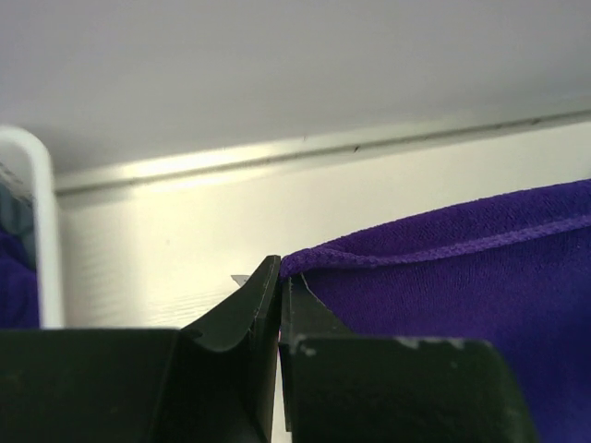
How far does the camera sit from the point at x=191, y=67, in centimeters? 29.5 centimeters
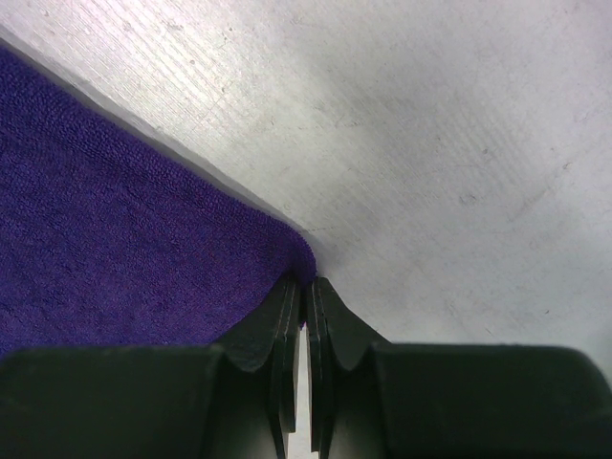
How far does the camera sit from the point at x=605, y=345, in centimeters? 16.1 centimeters
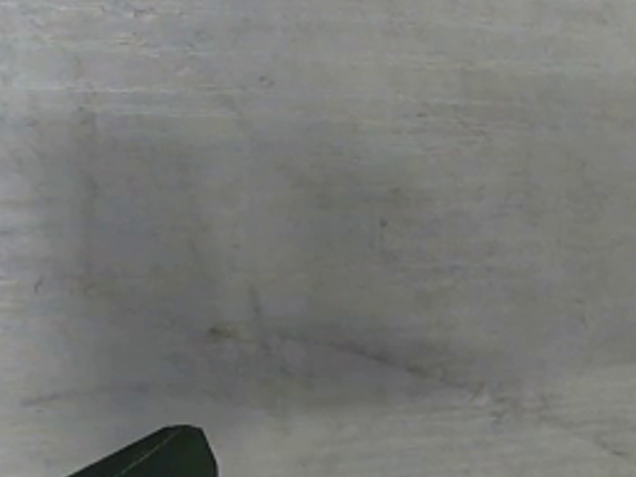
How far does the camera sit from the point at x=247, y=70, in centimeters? 14.7 centimeters
